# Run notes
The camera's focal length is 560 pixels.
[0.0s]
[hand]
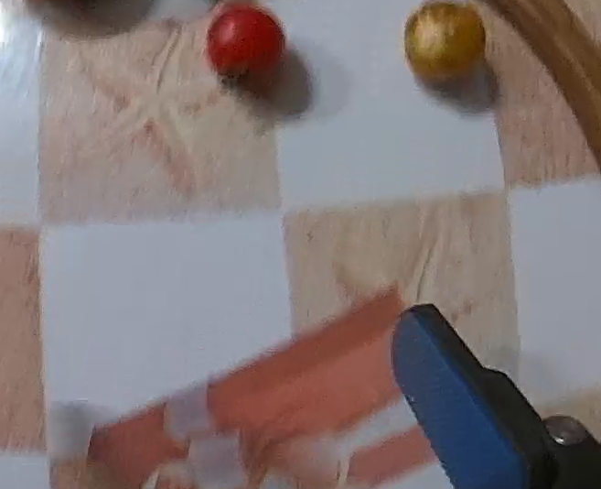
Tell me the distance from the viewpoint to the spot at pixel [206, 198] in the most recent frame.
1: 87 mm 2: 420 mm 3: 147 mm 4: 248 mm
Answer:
3
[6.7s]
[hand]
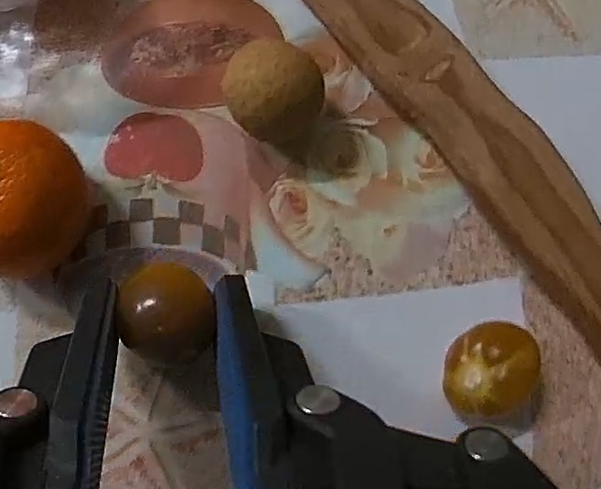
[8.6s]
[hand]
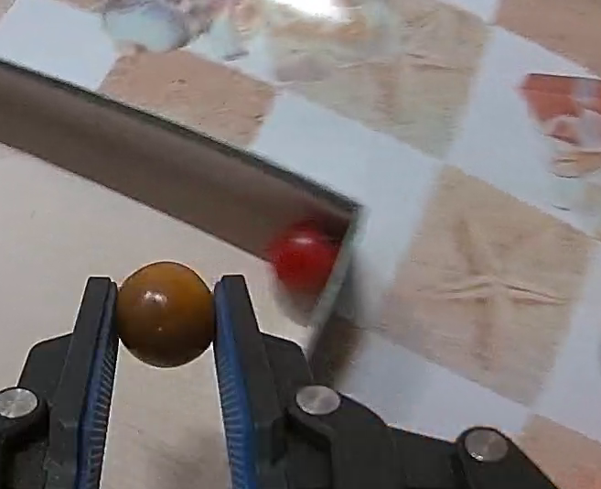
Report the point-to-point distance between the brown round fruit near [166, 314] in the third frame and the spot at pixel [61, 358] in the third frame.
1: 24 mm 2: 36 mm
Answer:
1
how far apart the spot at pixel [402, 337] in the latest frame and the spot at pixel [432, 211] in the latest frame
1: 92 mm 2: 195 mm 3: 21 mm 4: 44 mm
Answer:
4
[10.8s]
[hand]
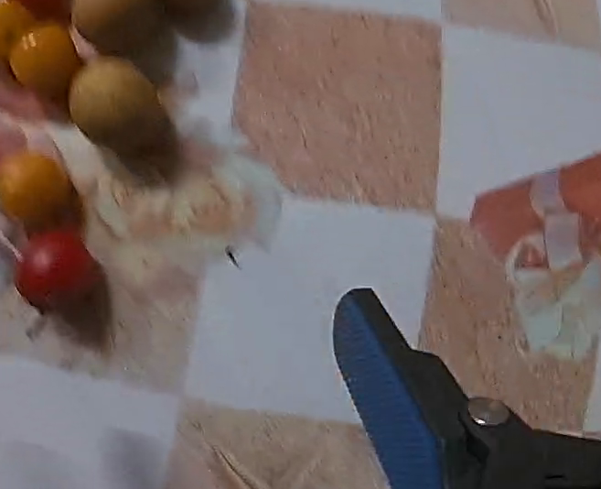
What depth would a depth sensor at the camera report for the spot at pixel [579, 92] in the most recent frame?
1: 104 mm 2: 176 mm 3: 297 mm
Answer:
2
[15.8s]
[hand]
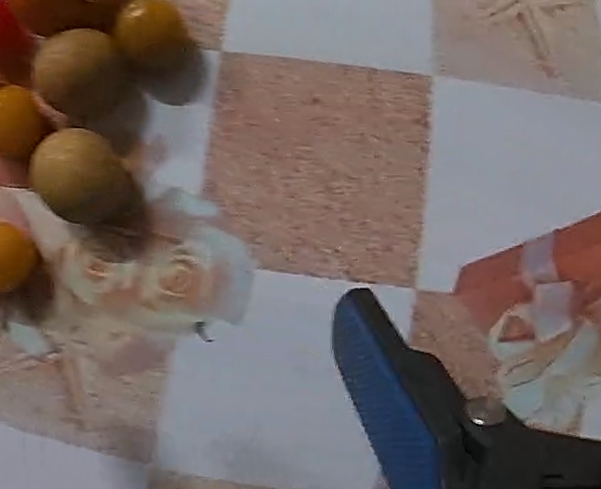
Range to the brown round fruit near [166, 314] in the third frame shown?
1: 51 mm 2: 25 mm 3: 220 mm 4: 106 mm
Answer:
4
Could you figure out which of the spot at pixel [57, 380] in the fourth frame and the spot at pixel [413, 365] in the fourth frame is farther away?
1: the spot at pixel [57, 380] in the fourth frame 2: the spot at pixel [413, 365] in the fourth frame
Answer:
1
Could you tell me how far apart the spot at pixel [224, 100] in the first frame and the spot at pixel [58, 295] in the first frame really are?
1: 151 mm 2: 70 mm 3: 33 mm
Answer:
2
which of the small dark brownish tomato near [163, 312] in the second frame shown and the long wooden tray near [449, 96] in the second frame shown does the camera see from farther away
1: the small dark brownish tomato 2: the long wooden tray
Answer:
2
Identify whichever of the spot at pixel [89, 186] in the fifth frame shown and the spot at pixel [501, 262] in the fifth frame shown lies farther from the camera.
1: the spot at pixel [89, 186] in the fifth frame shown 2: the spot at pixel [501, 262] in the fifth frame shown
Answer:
2
